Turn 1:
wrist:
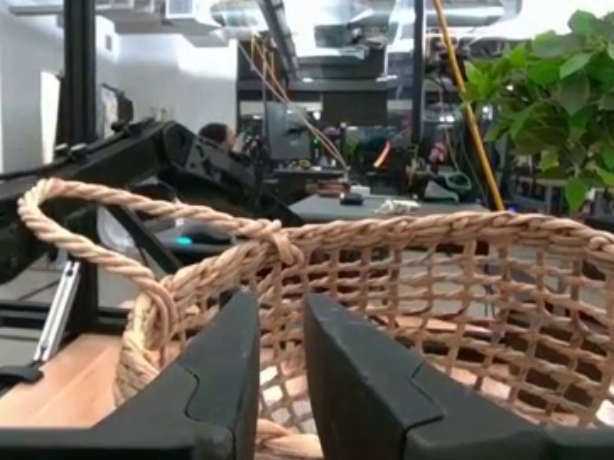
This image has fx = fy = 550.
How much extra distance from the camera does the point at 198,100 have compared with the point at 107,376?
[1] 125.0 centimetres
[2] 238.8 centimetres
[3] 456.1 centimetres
3

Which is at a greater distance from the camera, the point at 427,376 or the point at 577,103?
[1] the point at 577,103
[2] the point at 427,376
1

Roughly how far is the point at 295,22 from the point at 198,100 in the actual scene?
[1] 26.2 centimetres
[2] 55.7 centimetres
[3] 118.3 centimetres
3

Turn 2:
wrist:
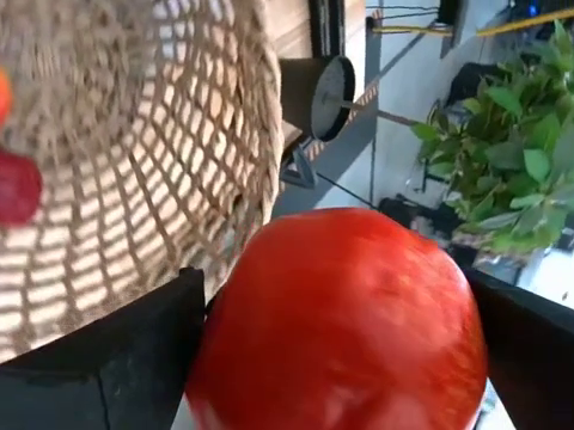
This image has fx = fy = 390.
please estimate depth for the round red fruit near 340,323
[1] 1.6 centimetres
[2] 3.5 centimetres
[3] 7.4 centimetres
3

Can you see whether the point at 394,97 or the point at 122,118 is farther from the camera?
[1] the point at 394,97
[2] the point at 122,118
1

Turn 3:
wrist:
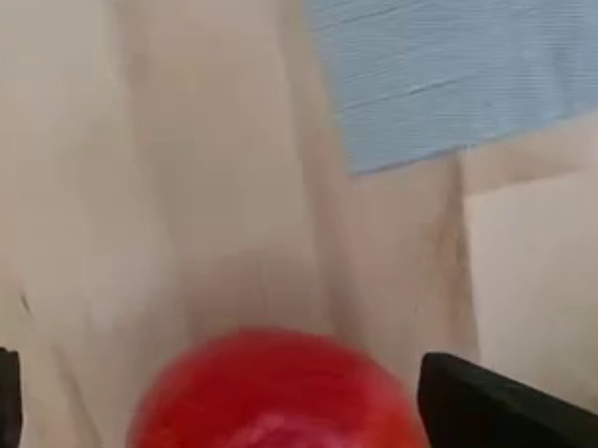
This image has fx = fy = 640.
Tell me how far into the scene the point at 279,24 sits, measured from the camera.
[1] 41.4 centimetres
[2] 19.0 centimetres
2

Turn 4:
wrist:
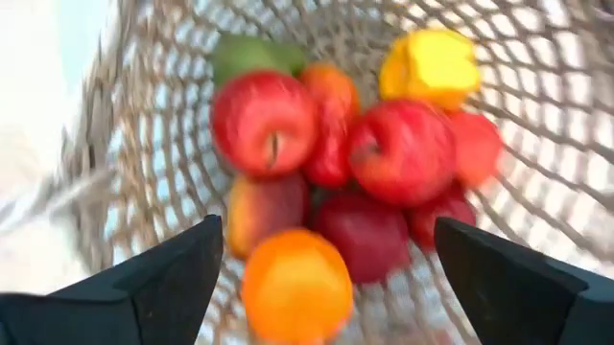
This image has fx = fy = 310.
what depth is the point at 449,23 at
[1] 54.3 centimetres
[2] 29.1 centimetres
2

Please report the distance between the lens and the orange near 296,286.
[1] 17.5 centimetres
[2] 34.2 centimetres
1

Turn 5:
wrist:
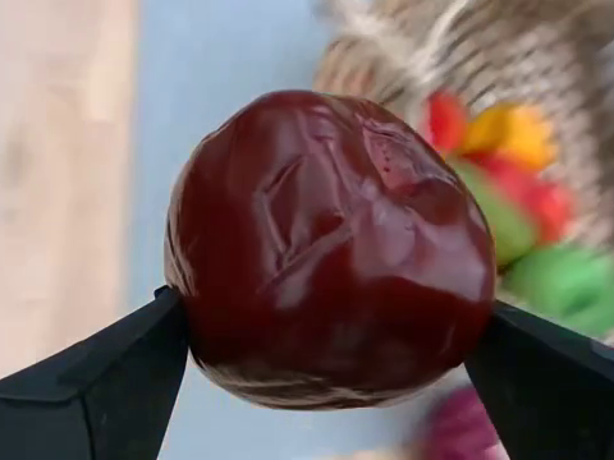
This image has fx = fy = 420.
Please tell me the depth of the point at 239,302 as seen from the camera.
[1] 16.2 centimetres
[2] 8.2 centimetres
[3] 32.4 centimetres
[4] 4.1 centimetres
2

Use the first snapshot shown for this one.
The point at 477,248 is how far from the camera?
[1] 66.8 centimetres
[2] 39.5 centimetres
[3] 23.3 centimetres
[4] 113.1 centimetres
2

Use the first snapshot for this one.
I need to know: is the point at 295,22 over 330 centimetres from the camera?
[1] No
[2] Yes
2

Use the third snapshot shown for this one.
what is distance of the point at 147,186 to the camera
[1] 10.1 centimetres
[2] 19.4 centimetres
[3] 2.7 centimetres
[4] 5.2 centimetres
2

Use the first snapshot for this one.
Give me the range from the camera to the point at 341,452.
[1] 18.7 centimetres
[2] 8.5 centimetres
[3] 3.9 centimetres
2

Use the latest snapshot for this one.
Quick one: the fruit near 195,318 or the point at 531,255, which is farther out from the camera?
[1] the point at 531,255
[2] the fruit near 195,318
1

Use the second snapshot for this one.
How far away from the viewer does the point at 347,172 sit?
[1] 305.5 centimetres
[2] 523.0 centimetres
1

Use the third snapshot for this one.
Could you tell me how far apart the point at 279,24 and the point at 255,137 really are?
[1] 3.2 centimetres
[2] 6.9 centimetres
1

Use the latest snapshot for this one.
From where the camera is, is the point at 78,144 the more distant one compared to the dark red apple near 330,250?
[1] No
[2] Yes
2

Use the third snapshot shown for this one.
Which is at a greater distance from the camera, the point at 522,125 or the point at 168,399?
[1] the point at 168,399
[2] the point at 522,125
2

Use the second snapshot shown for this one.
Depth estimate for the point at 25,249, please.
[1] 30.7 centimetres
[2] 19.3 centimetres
1

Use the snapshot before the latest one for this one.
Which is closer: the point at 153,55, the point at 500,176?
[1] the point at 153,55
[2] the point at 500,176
1

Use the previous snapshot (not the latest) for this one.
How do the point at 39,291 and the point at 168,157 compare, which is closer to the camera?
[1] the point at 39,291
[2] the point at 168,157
2

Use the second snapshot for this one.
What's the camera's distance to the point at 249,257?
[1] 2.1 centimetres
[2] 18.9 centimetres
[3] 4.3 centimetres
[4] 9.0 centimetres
4

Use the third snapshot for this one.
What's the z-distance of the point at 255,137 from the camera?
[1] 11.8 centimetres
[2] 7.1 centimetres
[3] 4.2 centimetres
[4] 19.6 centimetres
4

